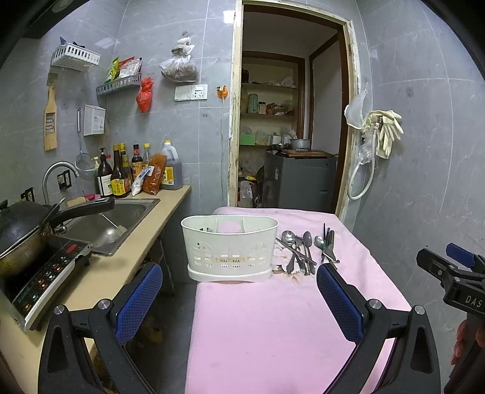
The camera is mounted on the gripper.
In pixel coordinates, is x of the white plastic utensil caddy @ [224, 246] minus x of the doorway @ [310, 125] positive or negative?
negative
If the arm on the image's left takes whichever of the two is further left, which does it take, the white plastic utensil caddy @ [224, 246] or the doorway @ [310, 125]?
the white plastic utensil caddy
Which of the white plastic utensil caddy @ [224, 246] or the doorway @ [310, 125] could a straight wire from the camera reach only using the longer length?
the doorway
To make 'the white plastic utensil caddy @ [224, 246] is ___ the camera than the doorway @ [310, 125]' false, which would you put in the blank, closer to or farther from?
farther from
